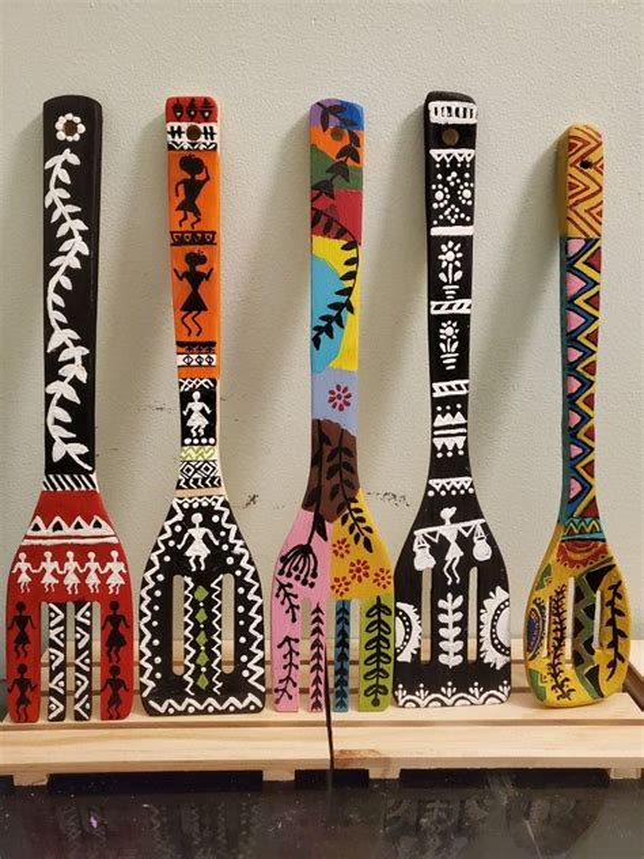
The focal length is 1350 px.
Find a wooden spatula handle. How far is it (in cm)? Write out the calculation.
Location: (582, 305)
Edge pixels: (579, 517), (582, 125)
Apparent size = √((582 - 579)² + (517 - 125)²) = 392 px
Actual size ≈ 19.0 cm
Depth = focal length × actual size / apparent size = 1350 × 19.0 / 392 = 65.4 cm
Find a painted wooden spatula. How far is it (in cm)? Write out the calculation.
Location: (200, 483)
Edge pixels: (194, 97), (200, 711)
Apparent size = √((200 - 194)² + (711 - 97)²) = 614 px
Actual size ≈ 29.5 cm
Depth = focal length × actual size / apparent size = 1350 × 29.5 / 614 = 64.9 cm
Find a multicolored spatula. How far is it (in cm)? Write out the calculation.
Location: (67, 487)
Edge pixels: (56, 721), (72, 95)
Apparent size = √((72 - 56)² + (721 - 95)²) = 626 px
Actual size ≈ 29.8 cm
Depth = focal length × actual size / apparent size = 1350 × 29.8 / 626 = 64.3 cm
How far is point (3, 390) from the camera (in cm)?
70.0
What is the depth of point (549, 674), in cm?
65.6
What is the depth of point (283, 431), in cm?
70.5
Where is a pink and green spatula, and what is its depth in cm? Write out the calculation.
Location: (336, 491)
Edge pixels: (336, 99), (336, 708)
Apparent size = 708 - 99 = 609 px
Actual size ≈ 29.2 cm
Depth = focal length × actual size / apparent size = 1350 × 29.2 / 609 = 64.7 cm
